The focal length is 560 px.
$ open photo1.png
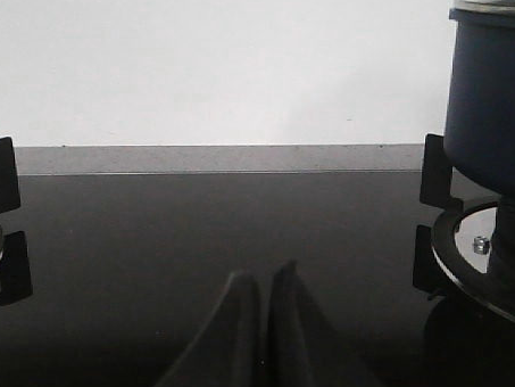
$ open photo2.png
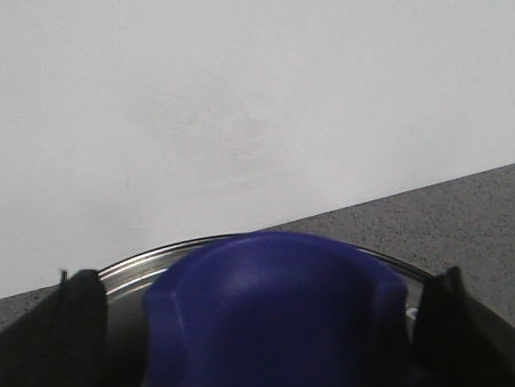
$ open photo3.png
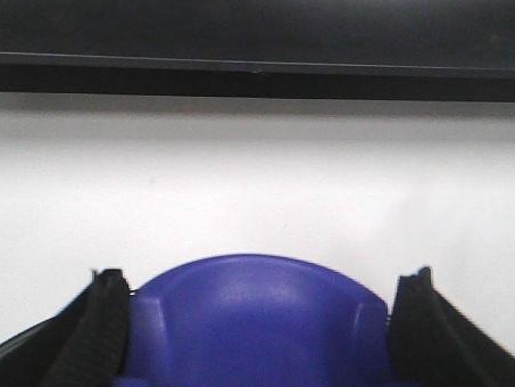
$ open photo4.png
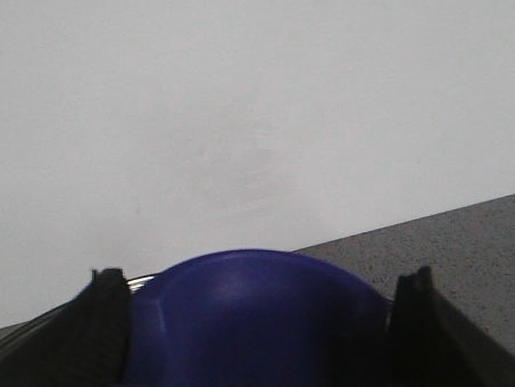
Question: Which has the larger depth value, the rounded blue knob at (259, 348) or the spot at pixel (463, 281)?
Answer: The spot at pixel (463, 281).

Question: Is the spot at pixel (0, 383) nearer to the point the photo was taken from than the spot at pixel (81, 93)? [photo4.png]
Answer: Yes.

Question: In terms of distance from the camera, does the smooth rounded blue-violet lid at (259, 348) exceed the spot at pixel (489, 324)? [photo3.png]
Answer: No.

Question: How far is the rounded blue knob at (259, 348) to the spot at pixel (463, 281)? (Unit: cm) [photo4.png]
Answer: 35.1 centimetres.

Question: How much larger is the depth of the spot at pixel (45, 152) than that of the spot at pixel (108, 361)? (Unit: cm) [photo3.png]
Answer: 29.1 centimetres.

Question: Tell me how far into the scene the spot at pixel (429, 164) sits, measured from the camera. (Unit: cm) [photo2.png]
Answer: 49.6 centimetres.

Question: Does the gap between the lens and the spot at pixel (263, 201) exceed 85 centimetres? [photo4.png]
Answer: No.

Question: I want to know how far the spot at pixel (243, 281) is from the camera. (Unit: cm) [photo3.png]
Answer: 13.0 centimetres.

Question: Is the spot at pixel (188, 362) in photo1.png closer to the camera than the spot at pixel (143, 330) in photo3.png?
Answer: Yes.

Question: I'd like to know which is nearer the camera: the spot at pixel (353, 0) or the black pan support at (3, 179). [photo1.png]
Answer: The black pan support at (3, 179).

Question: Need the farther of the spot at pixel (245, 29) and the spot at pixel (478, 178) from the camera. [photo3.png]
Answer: The spot at pixel (478, 178).

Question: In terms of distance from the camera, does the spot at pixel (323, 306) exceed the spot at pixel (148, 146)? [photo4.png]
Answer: No.

